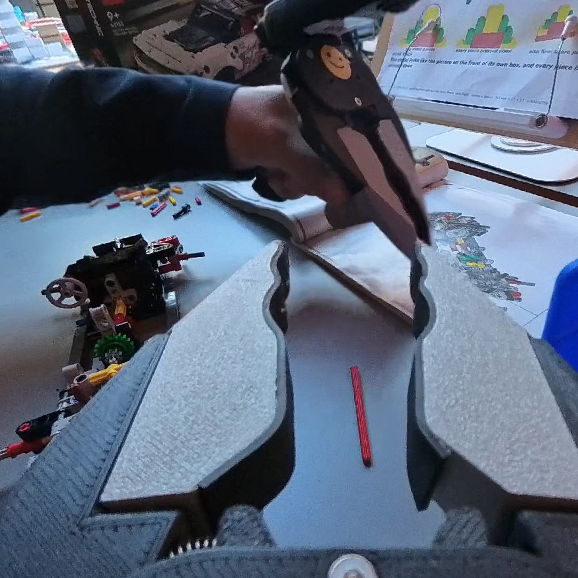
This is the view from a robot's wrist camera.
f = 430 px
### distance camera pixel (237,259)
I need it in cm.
That's 40.3 cm.

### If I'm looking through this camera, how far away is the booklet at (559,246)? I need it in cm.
Its depth is about 30.7 cm.

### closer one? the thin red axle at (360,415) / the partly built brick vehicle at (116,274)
The thin red axle is closest.

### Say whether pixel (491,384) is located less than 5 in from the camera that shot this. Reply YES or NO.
YES

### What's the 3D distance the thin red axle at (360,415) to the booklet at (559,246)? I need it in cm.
~21.7 cm

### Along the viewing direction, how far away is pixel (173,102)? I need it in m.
Somewhere near 0.332 m.

